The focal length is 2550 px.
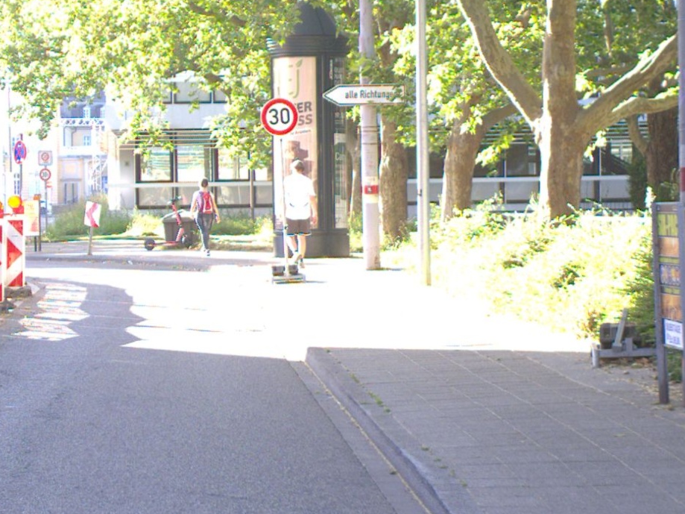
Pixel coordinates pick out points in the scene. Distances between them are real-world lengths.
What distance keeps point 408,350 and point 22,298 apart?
34.8 ft

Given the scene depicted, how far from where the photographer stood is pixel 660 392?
17671 mm

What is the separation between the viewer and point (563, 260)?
26651 mm

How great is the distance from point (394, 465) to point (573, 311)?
10866mm

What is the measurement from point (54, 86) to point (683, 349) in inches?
2189

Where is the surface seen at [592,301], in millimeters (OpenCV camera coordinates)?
(2482, 443, 25557)

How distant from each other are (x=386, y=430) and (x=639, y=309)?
17.8 ft

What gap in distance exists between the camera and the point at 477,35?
3971 centimetres

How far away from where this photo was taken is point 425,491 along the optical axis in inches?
533

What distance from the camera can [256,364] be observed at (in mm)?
24205

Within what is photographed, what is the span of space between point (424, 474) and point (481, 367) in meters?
7.27

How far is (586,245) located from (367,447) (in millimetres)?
12299

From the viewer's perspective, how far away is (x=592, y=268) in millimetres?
26151

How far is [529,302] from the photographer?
28.9 m

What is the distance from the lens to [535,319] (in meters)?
27.7

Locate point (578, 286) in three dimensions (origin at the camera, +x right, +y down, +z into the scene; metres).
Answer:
(2.40, 0.29, 26.11)

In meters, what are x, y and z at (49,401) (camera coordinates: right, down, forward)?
(-2.24, 1.10, 19.43)

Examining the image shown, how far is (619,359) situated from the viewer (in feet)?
64.1
